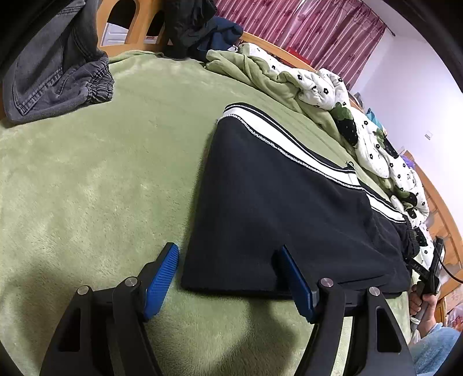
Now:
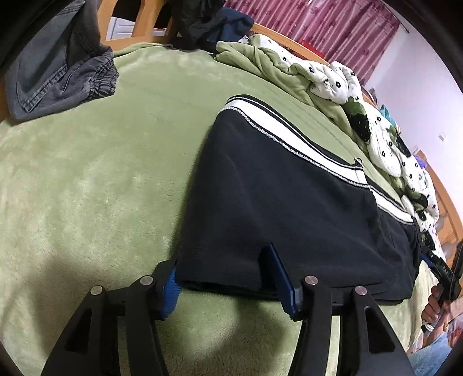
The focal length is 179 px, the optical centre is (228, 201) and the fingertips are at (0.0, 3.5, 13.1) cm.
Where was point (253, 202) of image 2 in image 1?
[259, 206]
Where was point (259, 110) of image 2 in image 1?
[257, 117]
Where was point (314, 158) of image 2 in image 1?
[310, 163]
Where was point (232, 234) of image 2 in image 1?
[245, 237]
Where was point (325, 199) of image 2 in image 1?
[322, 200]
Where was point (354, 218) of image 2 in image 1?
[351, 218]
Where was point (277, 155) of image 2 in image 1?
[277, 161]
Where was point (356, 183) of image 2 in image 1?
[350, 185]
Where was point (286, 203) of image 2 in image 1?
[289, 206]
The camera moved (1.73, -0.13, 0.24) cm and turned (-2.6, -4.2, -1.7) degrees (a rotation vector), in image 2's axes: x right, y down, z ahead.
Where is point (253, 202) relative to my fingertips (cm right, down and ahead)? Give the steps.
Match in image 1: (259, 206)
Lens distortion: small
Corrected for the turn = (259, 206) rotated by (2.6, 4.2, 1.7) degrees = (273, 199)
Parallax in x = 273 - 253 = 20 px
Pixels from centre = 273 - 228 = 45 px
Depth = (focal length * move right - pixels from centre * move ahead) / parallax = (179 * 1.73 - 45 * 0.24) / 20 = (309.67 - 10.8) / 20 = 298.87 / 20 = 14.9 cm
Right of the camera = (x - centre x) * depth / focal length = (253 - 228) * 14.9 / 179 = 2.1 cm
Down from the camera = (y - centre y) * depth / focal length = (202 - 201) * 14.9 / 179 = 0.1 cm
Offset = (right, down, depth) - fingertips = (2.1, 0.1, 14.9) - (0.0, 3.5, 13.1) = (2.1, -3.4, 1.8) cm
Between the fingers? no
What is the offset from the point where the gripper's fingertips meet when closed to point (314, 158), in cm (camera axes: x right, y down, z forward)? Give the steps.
Match in image 1: (310, 163)
Lens distortion: too large to triangulate
Depth ≈ 21.9 cm
Right of the camera ≈ 11.8 cm
Down from the camera ≈ -5.9 cm
Offset = (right, down, depth) - fingertips = (11.8, -5.9, 21.9) - (0.0, 3.5, 13.1) = (11.8, -9.4, 8.8) cm
Between the fingers? no
